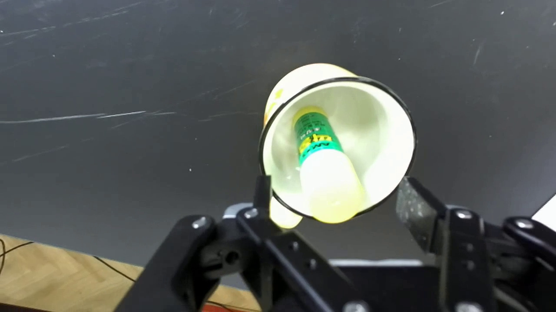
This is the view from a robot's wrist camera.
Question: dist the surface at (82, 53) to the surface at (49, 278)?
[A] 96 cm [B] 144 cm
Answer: B

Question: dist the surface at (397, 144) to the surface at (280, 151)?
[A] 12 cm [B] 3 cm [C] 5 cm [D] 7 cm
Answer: D

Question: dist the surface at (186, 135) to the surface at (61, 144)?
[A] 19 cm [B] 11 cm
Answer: B

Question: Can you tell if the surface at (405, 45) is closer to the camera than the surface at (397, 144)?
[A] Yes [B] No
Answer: B

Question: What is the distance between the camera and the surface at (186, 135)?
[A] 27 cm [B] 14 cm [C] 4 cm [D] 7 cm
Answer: A

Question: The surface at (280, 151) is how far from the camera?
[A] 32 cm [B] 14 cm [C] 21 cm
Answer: C

